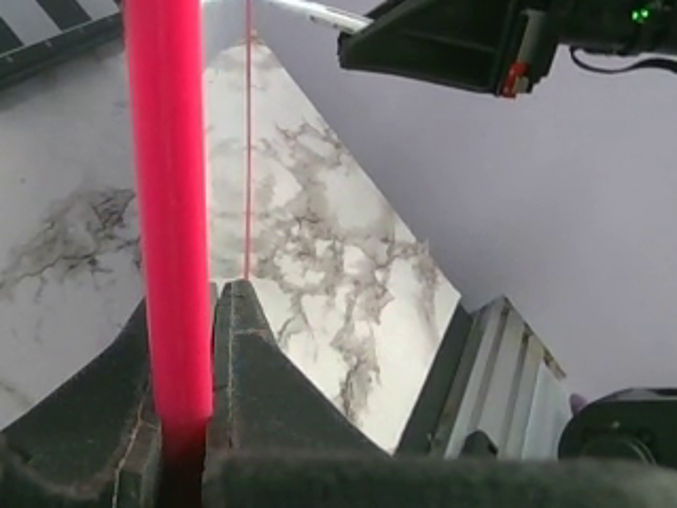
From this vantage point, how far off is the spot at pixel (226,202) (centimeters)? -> Estimated at 50 centimeters.
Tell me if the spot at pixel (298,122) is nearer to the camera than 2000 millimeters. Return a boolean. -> True
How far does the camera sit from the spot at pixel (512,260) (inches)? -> I'd estimate 30 inches.
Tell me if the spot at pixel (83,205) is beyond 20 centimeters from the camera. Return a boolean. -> True
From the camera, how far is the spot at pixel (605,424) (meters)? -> It's 0.44 meters away.
